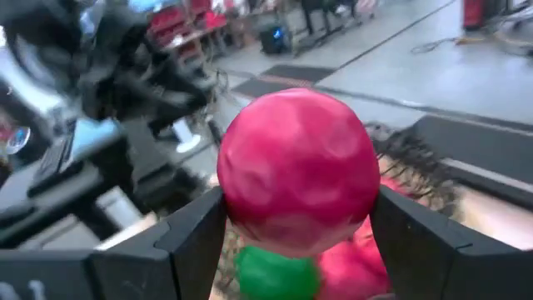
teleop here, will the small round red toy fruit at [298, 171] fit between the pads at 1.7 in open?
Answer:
no
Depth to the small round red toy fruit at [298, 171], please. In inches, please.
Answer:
about 3.4 in
